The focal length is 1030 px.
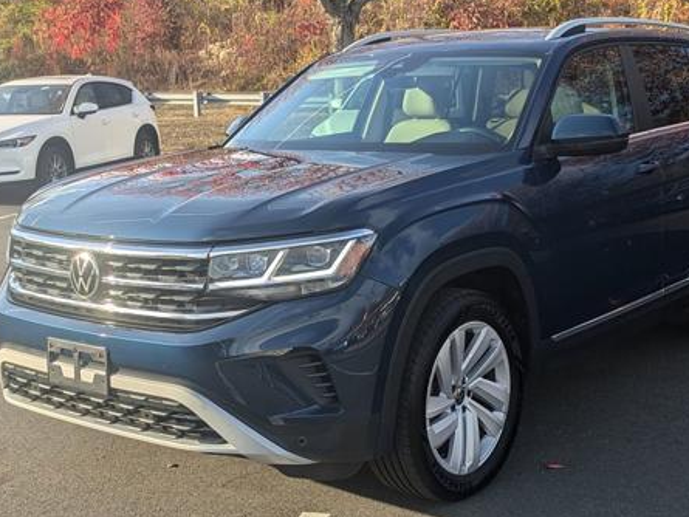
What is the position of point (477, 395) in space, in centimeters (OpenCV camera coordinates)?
(52, 53, 398)

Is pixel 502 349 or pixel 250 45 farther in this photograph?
pixel 250 45

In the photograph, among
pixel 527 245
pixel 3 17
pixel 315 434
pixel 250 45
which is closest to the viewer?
pixel 315 434

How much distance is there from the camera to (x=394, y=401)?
11.7 feet

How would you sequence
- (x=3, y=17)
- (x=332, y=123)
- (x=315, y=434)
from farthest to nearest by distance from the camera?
(x=3, y=17) > (x=332, y=123) > (x=315, y=434)

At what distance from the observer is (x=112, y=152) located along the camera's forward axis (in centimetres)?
1499

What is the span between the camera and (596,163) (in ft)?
15.1

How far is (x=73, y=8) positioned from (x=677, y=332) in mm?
11744

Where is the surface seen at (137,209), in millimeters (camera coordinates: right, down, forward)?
(-759, -179, 3796)

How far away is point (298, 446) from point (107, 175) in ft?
5.22

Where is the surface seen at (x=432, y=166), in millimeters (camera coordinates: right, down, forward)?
(349, -364, 4049)

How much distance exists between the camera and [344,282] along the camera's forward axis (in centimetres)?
345

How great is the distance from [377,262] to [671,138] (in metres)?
2.36

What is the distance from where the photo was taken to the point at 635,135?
4954 millimetres

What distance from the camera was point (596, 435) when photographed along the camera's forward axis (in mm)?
4558

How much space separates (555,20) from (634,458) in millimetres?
22694

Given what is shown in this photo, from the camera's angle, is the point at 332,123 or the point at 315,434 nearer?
the point at 315,434

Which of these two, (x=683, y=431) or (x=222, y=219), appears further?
(x=683, y=431)

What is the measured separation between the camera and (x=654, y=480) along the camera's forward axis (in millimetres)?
4035

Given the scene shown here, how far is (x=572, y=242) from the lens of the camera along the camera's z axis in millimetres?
4362

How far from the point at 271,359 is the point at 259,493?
87cm

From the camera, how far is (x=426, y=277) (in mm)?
3646

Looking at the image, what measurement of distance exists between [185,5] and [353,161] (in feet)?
101
